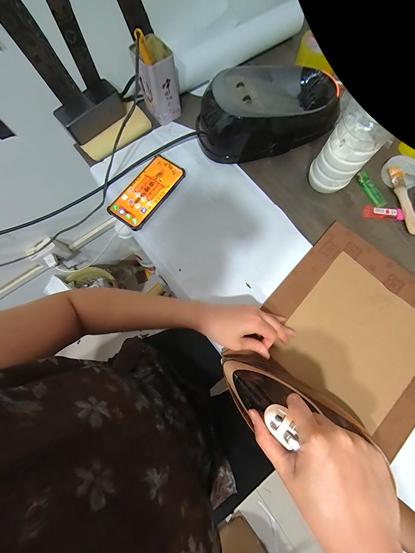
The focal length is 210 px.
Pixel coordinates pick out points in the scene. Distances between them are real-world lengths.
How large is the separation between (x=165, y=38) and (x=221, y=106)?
0.21 meters

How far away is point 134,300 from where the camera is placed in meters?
0.34

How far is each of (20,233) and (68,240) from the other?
5.92 inches

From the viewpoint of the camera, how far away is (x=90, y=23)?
364 mm

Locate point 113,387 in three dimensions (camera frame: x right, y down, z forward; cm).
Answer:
(-11.2, 13.2, 25.2)

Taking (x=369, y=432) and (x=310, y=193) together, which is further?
(x=310, y=193)

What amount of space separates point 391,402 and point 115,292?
19.16 inches

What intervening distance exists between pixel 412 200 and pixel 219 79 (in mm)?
438

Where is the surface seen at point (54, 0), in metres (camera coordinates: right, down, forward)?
(-0.242, -0.438, 0.336)

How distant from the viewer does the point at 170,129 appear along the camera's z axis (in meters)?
0.48

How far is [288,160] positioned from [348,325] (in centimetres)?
35.8

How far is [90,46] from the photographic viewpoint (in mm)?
383

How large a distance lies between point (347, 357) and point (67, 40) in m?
0.73

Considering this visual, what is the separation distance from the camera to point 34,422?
0.18m

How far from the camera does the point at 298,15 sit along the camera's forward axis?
0.49m

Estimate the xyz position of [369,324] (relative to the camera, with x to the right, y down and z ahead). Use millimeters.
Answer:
(284, 84, 372)

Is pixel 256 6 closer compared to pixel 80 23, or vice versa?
pixel 80 23

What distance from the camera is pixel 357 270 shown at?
393 millimetres

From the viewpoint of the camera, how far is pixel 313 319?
379 millimetres

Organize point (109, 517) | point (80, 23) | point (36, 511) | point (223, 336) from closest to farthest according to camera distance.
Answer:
point (36, 511) → point (109, 517) → point (223, 336) → point (80, 23)

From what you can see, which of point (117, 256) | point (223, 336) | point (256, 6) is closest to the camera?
point (223, 336)

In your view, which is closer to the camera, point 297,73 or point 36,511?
point 36,511

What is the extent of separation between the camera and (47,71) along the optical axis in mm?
406
